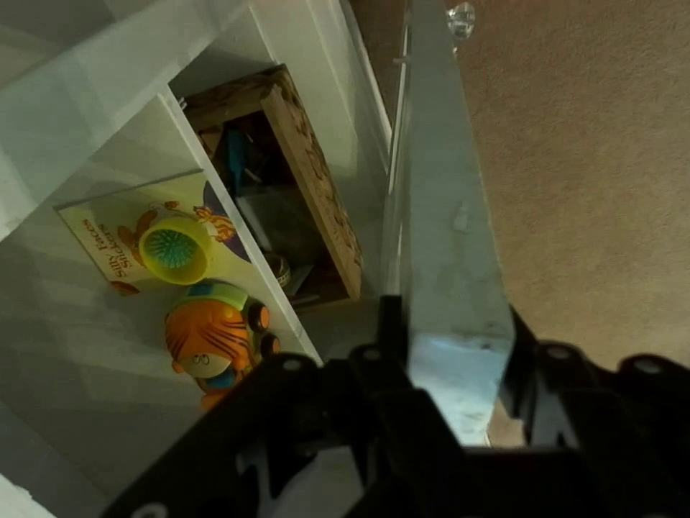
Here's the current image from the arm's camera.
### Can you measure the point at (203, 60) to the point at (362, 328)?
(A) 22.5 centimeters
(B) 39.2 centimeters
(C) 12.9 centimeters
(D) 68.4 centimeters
B

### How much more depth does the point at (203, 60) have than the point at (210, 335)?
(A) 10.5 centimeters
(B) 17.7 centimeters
B

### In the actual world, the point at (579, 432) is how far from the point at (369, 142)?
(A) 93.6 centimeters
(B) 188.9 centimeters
A

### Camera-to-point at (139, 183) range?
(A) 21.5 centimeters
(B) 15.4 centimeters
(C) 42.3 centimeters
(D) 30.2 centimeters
C

